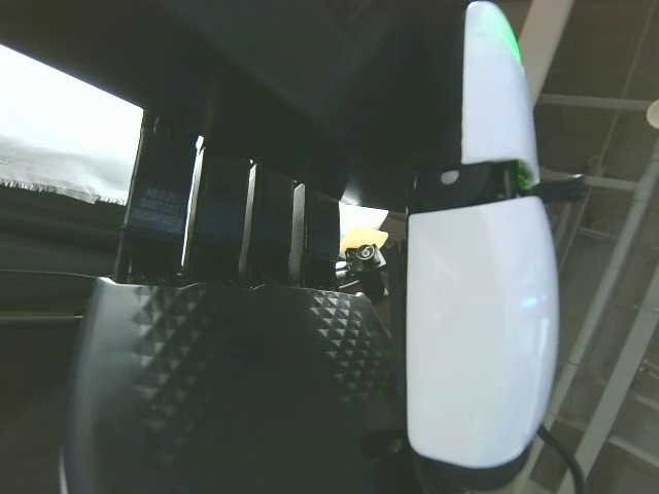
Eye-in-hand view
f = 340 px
Query: i need the depth for point x=599, y=265
Use m. Reply in plain English.
Result: 1.98 m.
Query: Along the viewing direction, how far away is point x=601, y=359, in m? Reply in plain English.
Result: The depth is 1.91 m.
Query: Please report the distance between the lens and point x=629, y=455. Use m. Reply in plain English.
Result: About 1.87 m from the camera.
Query: Camera-to-point x=50, y=155 range, in m? Reply in plain English.
Result: It's 0.32 m away.
Query: How far off is point x=577, y=305 from whoever took this picture, in m? Reply in plain English.
Result: Point x=577, y=305 sits about 2.03 m away.
Query: If I'm looking through this camera, how far away is point x=645, y=343, in m? Reply in plain English.
Result: Approximately 1.77 m.
